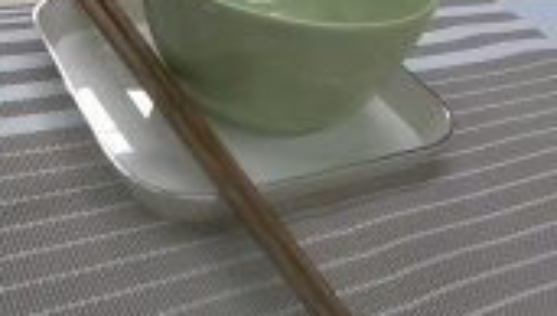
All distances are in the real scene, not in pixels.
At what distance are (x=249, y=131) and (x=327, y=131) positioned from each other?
3.5 centimetres

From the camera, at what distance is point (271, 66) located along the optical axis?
25.2cm

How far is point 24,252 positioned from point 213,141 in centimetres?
7.4

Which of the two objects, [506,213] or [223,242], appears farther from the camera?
[506,213]

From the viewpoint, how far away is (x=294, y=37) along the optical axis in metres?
0.24

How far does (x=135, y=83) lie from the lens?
30.8 centimetres

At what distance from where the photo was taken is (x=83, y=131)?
27.7 centimetres

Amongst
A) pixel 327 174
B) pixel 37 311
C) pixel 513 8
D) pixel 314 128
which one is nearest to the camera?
pixel 37 311

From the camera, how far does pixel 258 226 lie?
0.22 m

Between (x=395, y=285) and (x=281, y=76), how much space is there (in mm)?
84

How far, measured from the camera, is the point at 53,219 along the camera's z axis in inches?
9.32

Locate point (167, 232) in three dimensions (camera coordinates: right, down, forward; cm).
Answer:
(-3.9, 2.6, 24.3)

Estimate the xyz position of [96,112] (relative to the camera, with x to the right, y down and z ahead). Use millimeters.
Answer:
(-74, -18, 286)

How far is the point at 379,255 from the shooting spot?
256 millimetres

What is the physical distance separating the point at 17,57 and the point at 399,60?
16.6cm

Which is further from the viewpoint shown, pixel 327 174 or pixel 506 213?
pixel 506 213

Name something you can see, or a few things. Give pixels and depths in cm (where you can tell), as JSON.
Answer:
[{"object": "white square plate", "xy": [105, 92], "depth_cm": 29.8}, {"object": "pale green bowl", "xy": [281, 11]}]

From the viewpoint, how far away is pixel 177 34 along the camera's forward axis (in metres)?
0.26
